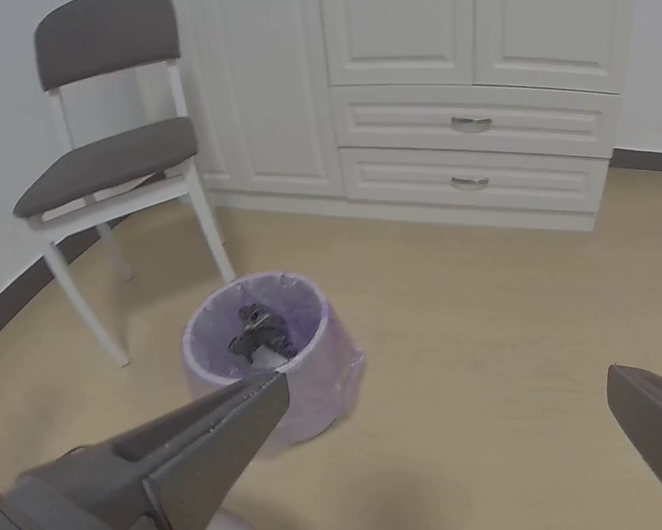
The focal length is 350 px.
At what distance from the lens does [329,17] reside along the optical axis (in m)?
0.783

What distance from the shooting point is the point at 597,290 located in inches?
27.85

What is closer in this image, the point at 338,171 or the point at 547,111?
the point at 547,111

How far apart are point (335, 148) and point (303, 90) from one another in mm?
196

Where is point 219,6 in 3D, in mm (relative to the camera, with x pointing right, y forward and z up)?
(-379, 878, 725)

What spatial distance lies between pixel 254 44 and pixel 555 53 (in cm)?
83.5

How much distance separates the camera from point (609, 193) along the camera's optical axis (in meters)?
0.997

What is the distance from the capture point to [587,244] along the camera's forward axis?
83.5 cm

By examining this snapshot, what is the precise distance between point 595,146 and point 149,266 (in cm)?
140.8

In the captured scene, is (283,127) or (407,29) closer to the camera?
(407,29)

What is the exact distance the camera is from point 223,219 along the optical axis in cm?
133.1

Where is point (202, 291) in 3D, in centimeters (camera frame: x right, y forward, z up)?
(-36.7, 102.4, -7.9)

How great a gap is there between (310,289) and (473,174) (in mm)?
603

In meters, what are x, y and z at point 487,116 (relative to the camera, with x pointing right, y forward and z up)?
(0.389, 0.776, 0.379)

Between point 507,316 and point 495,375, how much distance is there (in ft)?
0.535

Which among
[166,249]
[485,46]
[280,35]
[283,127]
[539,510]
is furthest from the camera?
[166,249]

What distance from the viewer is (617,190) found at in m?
1.008

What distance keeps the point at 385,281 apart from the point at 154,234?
92.8 centimetres

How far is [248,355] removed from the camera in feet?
1.990

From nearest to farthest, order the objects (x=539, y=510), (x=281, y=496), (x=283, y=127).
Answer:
1. (x=539, y=510)
2. (x=281, y=496)
3. (x=283, y=127)

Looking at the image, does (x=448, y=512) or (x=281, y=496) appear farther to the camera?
(x=281, y=496)

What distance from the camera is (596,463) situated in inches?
17.42

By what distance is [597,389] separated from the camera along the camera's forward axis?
53.5 cm
